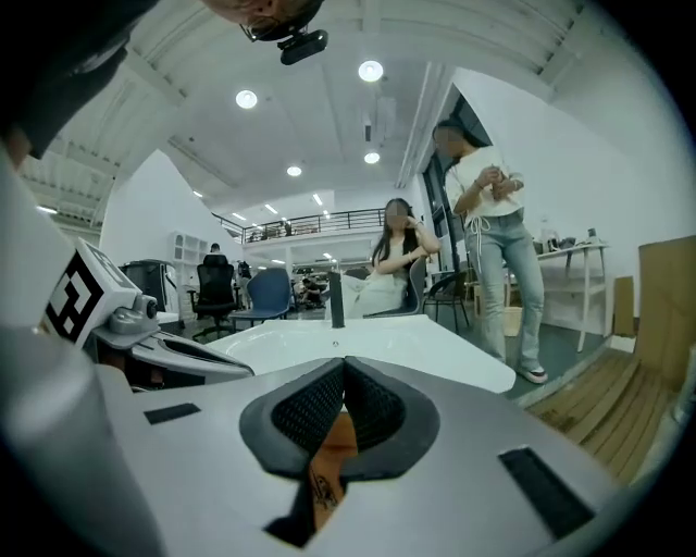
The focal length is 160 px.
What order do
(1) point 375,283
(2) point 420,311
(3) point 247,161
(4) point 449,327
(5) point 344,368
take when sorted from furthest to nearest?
(3) point 247,161
(4) point 449,327
(1) point 375,283
(2) point 420,311
(5) point 344,368

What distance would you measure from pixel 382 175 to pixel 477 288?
5.75 meters

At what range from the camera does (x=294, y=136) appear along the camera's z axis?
13.176 ft

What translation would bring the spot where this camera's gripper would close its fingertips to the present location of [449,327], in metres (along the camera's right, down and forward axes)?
(1.210, 0.582, 1.589)

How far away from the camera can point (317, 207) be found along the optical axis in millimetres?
6633

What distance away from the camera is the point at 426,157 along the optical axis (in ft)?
13.92

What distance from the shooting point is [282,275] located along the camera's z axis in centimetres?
149.0

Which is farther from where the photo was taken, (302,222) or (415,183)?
(302,222)

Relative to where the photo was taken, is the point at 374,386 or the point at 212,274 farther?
the point at 212,274

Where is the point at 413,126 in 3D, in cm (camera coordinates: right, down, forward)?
(180.3, -394.4, 338.0)

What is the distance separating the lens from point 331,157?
197.21 inches

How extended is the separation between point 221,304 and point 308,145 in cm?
520.5

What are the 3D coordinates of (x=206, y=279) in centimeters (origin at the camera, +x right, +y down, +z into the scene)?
(-183.9, 7.1, 178.3)

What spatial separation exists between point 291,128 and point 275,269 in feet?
15.74

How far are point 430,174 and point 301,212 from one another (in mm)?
5169

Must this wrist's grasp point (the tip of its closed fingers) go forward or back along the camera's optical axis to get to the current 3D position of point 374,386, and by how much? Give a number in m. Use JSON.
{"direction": "back", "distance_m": 0.028}

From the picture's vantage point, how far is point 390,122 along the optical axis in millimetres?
3617

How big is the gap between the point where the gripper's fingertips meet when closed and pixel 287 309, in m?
1.42

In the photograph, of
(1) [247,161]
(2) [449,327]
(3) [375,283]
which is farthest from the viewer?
(1) [247,161]

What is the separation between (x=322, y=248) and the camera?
6.48m

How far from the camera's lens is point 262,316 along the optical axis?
3.664 ft

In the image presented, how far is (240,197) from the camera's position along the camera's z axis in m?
6.34

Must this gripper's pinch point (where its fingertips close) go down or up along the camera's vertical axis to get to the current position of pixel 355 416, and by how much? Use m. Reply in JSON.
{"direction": "down", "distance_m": 0.038}

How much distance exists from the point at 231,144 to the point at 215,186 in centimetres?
239.7

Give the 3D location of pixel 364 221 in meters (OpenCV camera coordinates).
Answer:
(0.709, -2.031, 6.222)

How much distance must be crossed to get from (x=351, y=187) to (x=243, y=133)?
438.3 centimetres
